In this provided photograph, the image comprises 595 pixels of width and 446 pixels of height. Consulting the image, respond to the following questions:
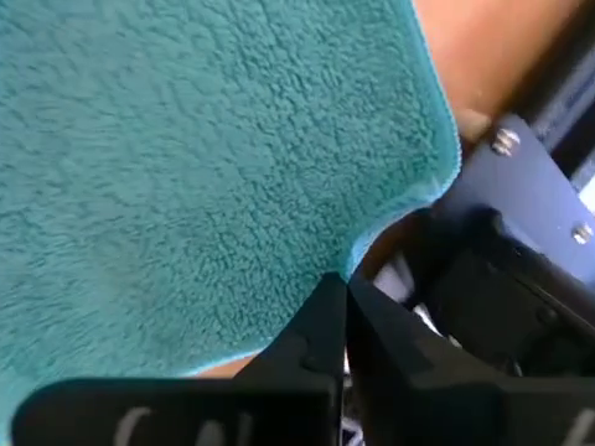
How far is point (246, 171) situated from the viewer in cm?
11.3

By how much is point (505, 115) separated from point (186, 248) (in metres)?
0.13

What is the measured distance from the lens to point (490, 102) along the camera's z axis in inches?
6.32

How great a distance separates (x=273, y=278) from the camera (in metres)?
0.12

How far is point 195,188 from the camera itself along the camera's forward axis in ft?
0.37

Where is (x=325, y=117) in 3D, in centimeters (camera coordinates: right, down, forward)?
(0.8, -2.9, 11.0)

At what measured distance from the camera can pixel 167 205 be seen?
113 mm

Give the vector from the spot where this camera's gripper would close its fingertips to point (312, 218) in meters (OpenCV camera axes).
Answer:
(-0.010, -0.019, 0.010)

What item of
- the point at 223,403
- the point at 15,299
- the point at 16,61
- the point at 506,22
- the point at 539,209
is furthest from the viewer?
the point at 539,209

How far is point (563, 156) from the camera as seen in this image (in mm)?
181

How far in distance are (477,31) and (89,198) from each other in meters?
0.14

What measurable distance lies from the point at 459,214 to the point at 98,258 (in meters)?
0.13

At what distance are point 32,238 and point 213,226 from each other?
4.7 centimetres

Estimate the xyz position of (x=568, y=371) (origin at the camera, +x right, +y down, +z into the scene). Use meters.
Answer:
(0.088, 0.048, 0.126)

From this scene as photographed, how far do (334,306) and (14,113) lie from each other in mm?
86

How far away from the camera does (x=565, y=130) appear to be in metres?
0.17

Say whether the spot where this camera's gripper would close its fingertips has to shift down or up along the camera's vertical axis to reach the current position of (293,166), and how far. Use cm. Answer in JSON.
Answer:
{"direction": "up", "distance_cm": 3.4}

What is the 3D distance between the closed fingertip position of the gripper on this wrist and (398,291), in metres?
0.07

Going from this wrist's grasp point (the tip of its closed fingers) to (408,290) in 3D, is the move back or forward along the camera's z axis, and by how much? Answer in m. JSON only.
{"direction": "forward", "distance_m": 0.059}

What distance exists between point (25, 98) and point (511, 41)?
0.16 m

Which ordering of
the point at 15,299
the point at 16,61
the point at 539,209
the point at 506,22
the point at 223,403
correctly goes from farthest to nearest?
1. the point at 539,209
2. the point at 506,22
3. the point at 15,299
4. the point at 16,61
5. the point at 223,403

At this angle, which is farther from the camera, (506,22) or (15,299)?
(506,22)

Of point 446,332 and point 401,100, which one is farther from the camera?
point 446,332

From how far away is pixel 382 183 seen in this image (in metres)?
0.12

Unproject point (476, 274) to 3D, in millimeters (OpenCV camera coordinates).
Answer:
(66, 19, 146)

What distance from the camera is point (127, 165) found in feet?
0.35

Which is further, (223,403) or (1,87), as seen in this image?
(1,87)
